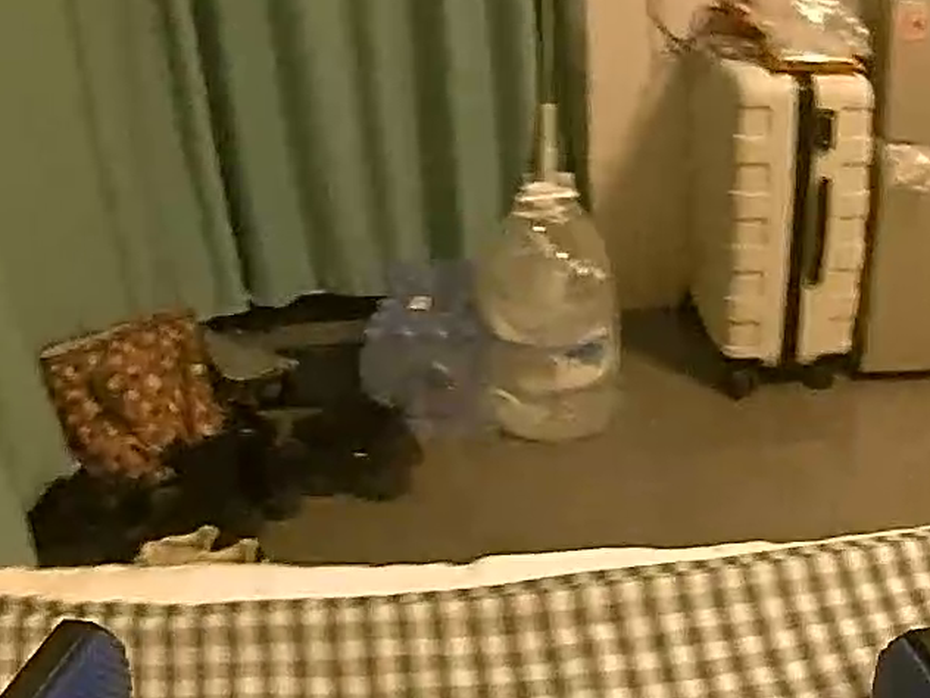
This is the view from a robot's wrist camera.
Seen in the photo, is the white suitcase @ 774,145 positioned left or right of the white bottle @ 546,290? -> Right.
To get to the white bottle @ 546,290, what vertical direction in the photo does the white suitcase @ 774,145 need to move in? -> Down.
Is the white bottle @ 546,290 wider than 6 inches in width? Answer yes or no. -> Yes.
